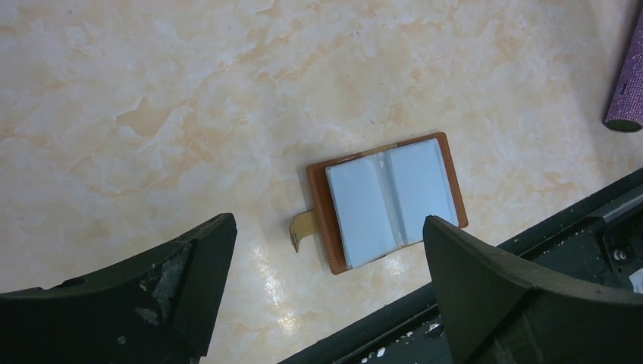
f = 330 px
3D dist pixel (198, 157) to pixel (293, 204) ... 9.2 cm.
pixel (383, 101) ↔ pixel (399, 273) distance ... 17.4 cm.
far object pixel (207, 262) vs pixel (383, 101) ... Pixel (383, 101).
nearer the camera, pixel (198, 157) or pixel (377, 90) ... Pixel (198, 157).
